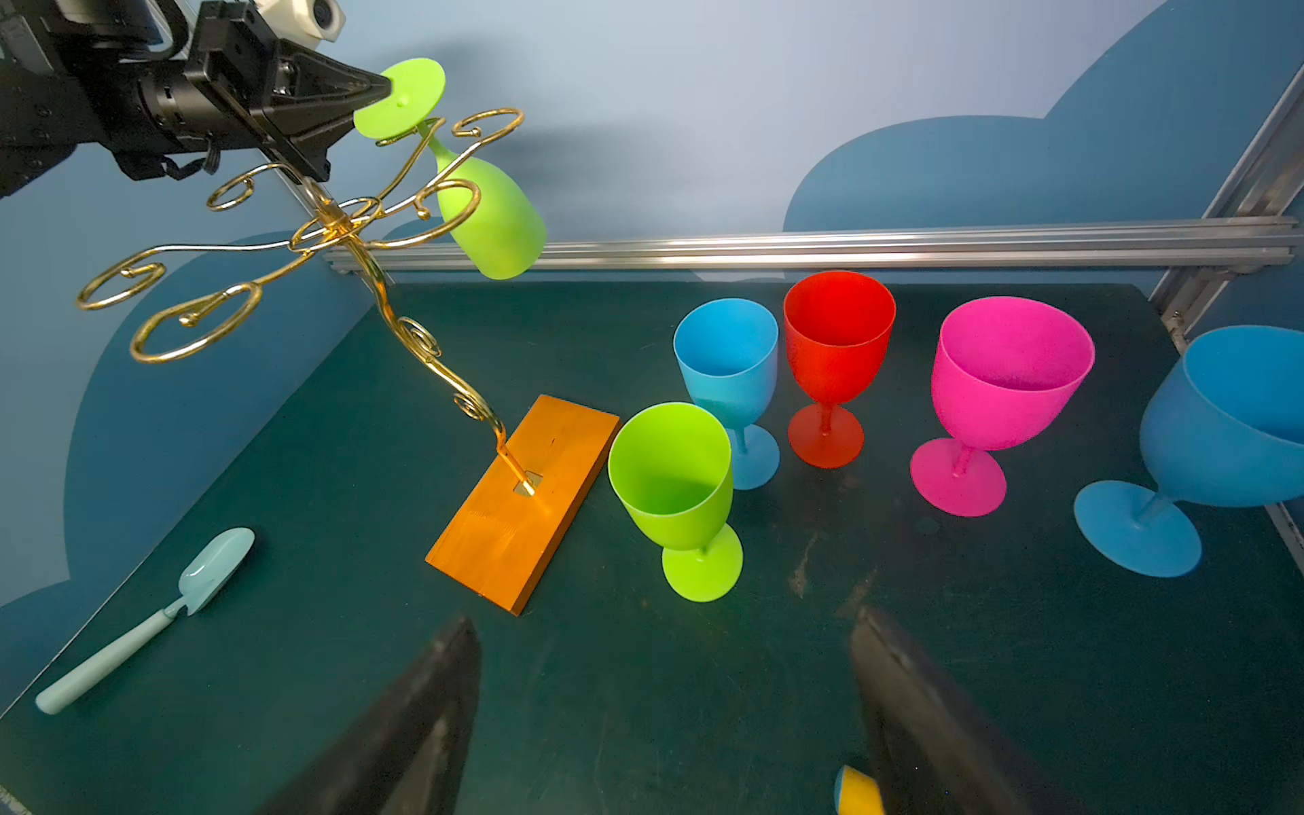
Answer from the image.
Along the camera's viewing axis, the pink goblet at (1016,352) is 13 inches out.
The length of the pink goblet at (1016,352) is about 7 inches.
